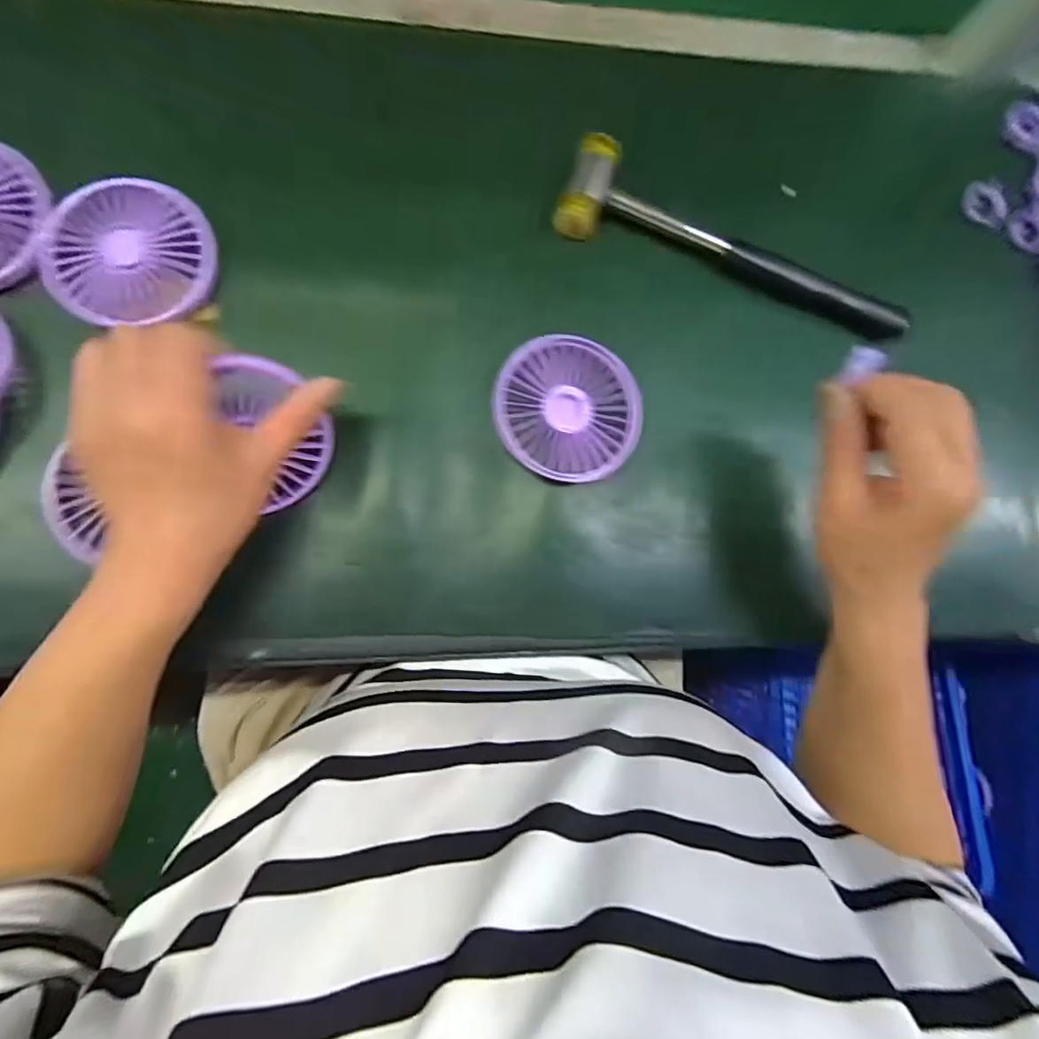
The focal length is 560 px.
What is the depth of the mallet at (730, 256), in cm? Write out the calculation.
Endpoints: (559, 196), (907, 314)
Real span ≈ 23.7 cm
Span in the image = sqrt((907 - 559)^2 + (314 - 196)^2) = 367 px
Distance = focal length * real span / span in the image = 560 * 23.7 / 367 = 36.2 cm
